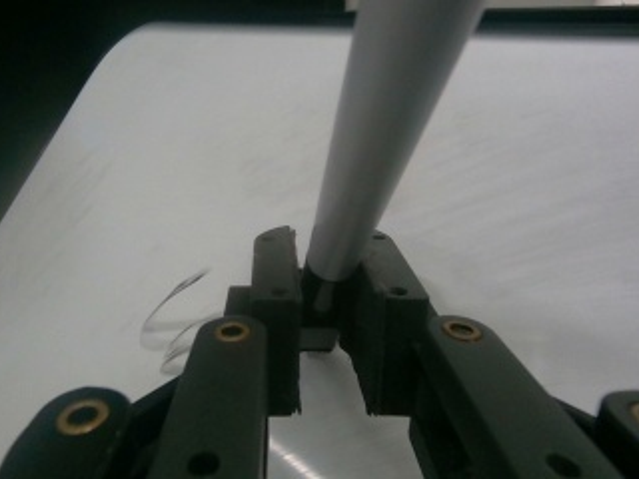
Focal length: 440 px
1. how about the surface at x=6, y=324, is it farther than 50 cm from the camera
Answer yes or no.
no
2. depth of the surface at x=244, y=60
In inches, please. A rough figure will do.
7 in from the camera.
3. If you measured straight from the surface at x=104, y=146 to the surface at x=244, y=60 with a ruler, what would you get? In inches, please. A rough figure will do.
They're about 3 in apart.
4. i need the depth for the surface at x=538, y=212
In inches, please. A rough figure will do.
It's roughly 4 in from the lens.
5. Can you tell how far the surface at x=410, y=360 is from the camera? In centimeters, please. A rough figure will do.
About 8 cm from the camera.
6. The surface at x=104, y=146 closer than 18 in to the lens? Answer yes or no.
yes
